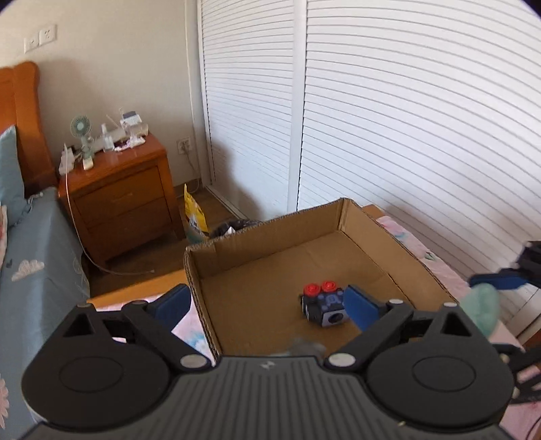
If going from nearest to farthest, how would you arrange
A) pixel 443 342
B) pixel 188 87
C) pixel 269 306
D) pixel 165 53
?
pixel 443 342 < pixel 269 306 < pixel 165 53 < pixel 188 87

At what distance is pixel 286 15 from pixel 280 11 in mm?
36

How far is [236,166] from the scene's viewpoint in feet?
3.96

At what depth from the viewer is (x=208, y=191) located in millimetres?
1546

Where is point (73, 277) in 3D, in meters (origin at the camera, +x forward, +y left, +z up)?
(0.628, 0.628, -0.164)

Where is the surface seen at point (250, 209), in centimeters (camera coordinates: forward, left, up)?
(124.9, 8.4, 8.9)

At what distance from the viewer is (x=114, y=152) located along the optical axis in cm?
90.3

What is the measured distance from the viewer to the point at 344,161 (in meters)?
0.62

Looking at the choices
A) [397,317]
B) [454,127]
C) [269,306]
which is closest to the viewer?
[397,317]

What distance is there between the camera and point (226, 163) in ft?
4.22

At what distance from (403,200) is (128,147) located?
3.402 ft

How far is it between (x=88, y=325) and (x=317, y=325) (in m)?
0.25

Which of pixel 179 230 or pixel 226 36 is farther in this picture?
pixel 179 230

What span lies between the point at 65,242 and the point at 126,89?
2.562 feet

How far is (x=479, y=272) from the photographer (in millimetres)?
396

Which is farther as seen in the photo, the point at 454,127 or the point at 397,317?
the point at 454,127

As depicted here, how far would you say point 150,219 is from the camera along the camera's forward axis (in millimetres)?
1033

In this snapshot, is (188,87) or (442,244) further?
(188,87)

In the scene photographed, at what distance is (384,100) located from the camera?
44.9 cm

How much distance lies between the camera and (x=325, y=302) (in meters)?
0.26

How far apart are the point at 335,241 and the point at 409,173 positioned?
0.860ft

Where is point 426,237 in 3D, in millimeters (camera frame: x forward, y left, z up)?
(499, -365, -23)

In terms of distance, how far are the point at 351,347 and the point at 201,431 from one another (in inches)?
1.88
